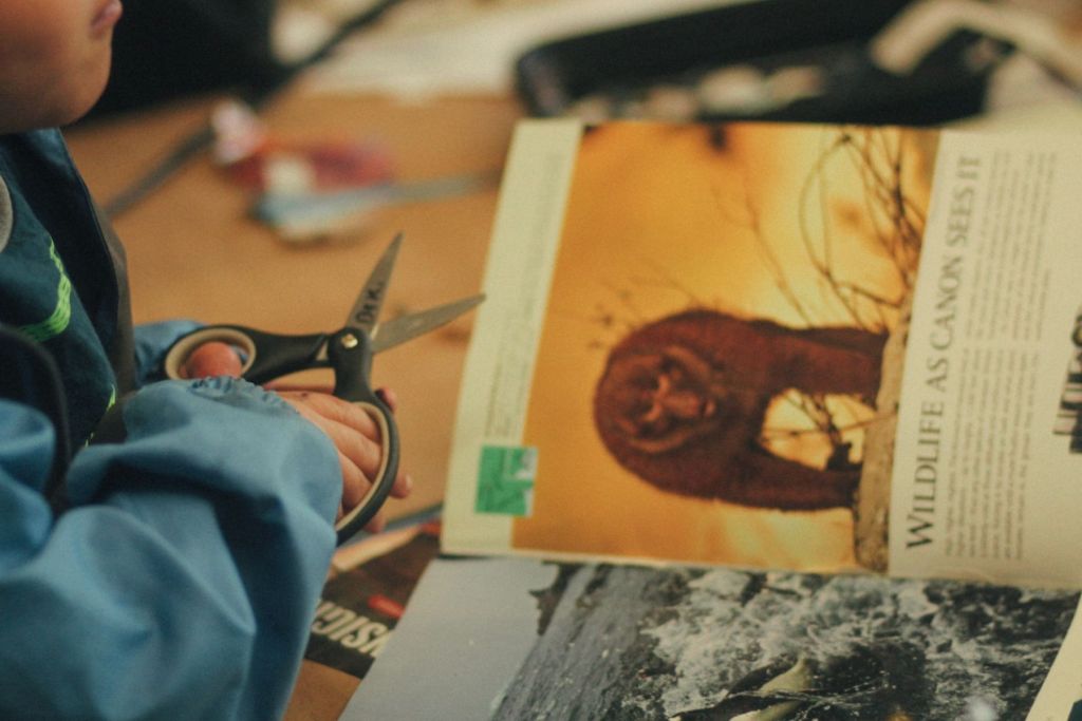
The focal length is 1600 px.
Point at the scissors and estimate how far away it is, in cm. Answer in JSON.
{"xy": [340, 359], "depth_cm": 72.6}
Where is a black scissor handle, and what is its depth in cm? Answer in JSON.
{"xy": [361, 394], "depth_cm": 70.9}
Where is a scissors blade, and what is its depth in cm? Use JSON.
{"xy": [420, 322], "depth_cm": 74.9}
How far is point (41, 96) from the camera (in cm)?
63.7
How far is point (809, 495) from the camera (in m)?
0.73
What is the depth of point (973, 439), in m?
0.70
